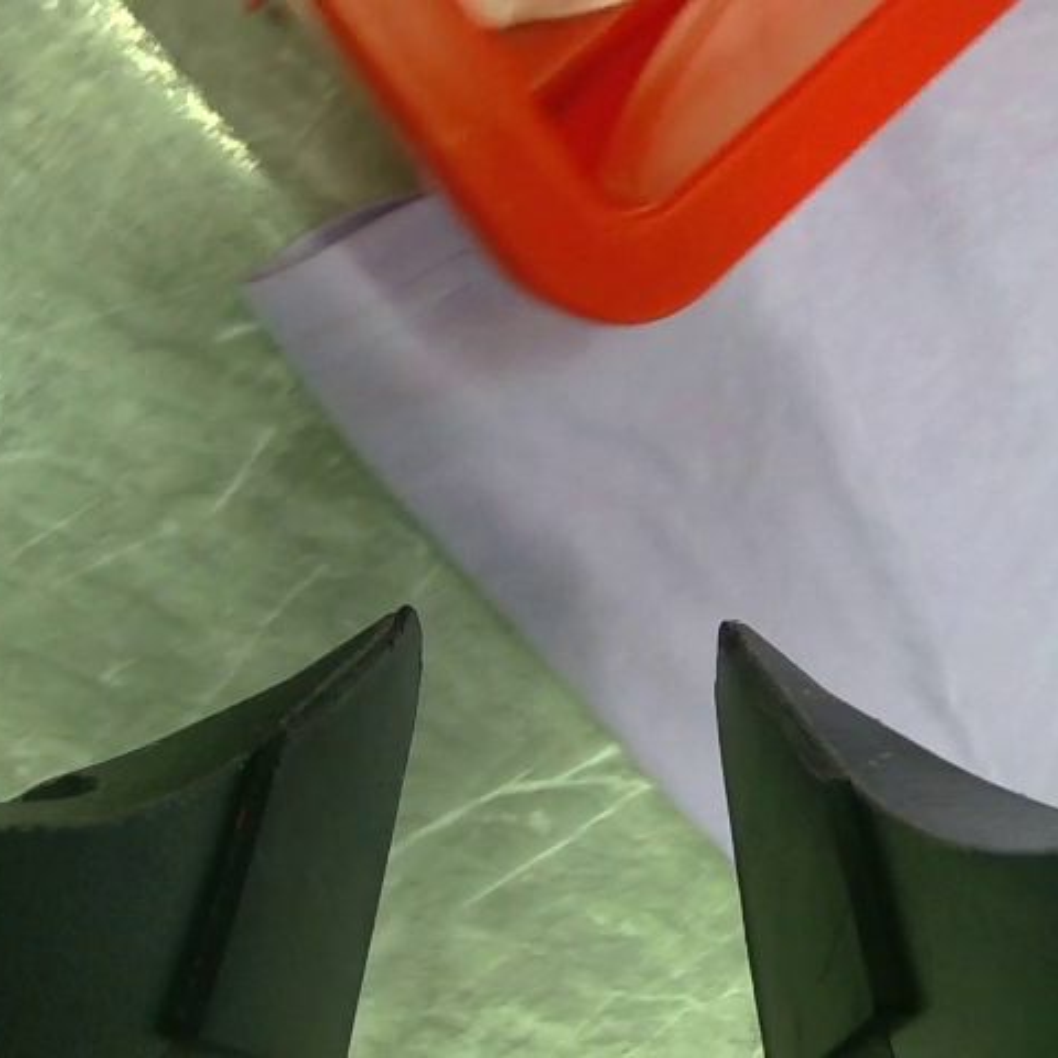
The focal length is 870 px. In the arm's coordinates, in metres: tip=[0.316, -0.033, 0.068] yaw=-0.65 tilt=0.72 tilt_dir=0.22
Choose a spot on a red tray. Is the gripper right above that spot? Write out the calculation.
Red tray: at (649, 221)
Where the gripper would land: (454, 535)
Gap right in the picture ~ 0.001 m
Gap up in the picture ~ 0.068 m
Picture right, in the arm's axes = (cos(yaw), sin(yaw)) = (cos(-0.65), sin(-0.65)) = (0.796, -0.605)
Picture up, in the arm's axes = (-sin(yaw), cos(yaw)) = (0.605, 0.796)
Move = gap right * picture right + gap up * picture up = 0.001 * (0.796, -0.605) + 0.068 * (0.605, 0.796) = (0.042, 0.054) m
New position = tip + move = (0.316, -0.033) + (0.042, 0.054) = (0.358, 0.021) m
Distance to move = sqrt(0.042**2 + 0.054**2) = 0.068 m
Lined up (within 0.02 m)? 0.068 >= 0.02, so no
